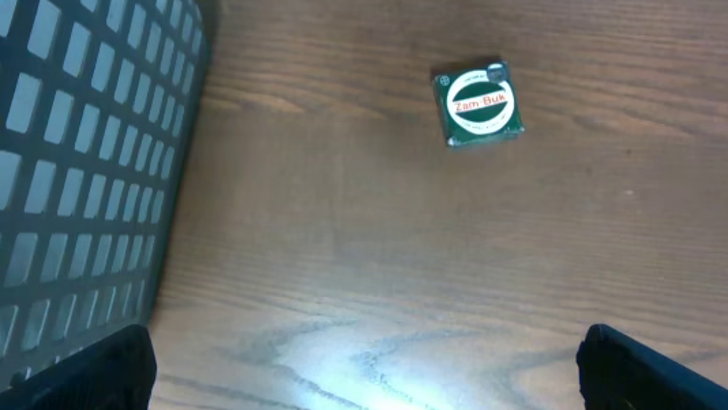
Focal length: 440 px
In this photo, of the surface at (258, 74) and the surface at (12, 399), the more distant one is the surface at (258, 74).
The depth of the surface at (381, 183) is 16 in.
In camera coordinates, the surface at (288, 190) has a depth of 16 in.
